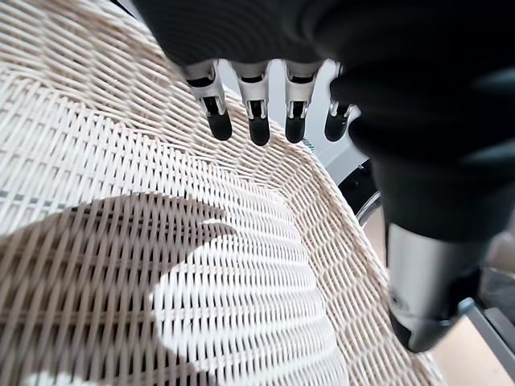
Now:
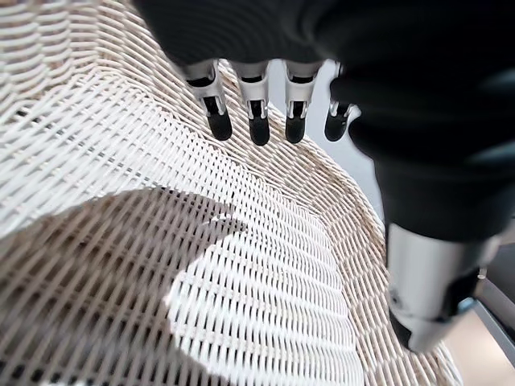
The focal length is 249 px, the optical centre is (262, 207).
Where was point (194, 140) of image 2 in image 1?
[126, 136]
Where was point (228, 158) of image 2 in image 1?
[172, 148]
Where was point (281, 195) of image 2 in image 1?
[238, 177]
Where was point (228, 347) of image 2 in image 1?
[216, 368]
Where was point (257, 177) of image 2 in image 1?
[208, 162]
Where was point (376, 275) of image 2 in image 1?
[338, 243]
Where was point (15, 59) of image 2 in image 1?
out of view
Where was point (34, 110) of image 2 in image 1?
out of view
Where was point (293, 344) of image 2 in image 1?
[274, 335]
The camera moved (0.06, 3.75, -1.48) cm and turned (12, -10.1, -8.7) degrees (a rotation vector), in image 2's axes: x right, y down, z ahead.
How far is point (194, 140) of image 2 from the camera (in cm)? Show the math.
Match in image 1: (126, 136)
Lens distortion: small
Corrected for the turn = (126, 136) rotated by (-12, 10.1, 8.7) degrees = (190, 179)
Parallax in y = 179 − 140 = 39 px
Pixels from centre = 179 − 207 = -28 px
Depth = (focal length × move down − pixels from centre × move ahead) / parallax = (249 × 3.75 − (-28) × (-1.48)) / 39 = (933.75 − 41.44) / 39 = 892.31 / 39 = 22.9 cm
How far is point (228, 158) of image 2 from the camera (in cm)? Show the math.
Match in image 1: (172, 148)
Lens distortion: small
Corrected for the turn = (172, 148) rotated by (-12, 10.1, 8.7) degrees = (226, 194)
Parallax in y = 194 − 158 = 36 px
Pixels from centre = 194 − 207 = -13 px
Depth = (focal length × move down − pixels from centre × move ahead) / parallax = (249 × 3.75 − (-13) × (-1.48)) / 36 = (933.75 − 19.24) / 36 = 914.51 / 36 = 25.4 cm
